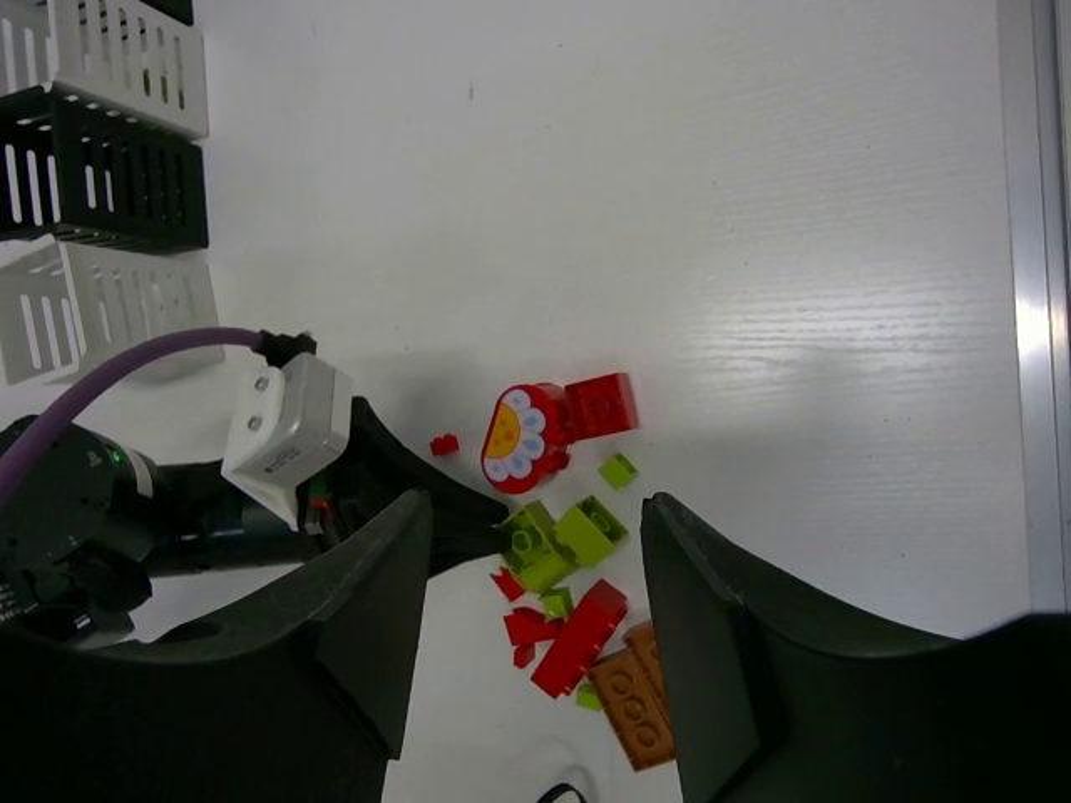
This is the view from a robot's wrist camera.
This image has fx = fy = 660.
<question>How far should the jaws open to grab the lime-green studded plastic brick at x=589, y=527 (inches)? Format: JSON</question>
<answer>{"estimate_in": 1.2}</answer>
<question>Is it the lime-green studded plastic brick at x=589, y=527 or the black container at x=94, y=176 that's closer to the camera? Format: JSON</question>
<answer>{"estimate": "lime-green studded plastic brick"}</answer>
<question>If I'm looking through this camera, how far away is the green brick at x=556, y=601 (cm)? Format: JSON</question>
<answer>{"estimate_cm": 38.9}</answer>
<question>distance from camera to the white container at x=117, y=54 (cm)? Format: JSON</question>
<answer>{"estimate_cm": 41.5}</answer>
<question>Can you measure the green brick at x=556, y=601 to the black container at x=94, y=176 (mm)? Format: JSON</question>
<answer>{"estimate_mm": 389}</answer>
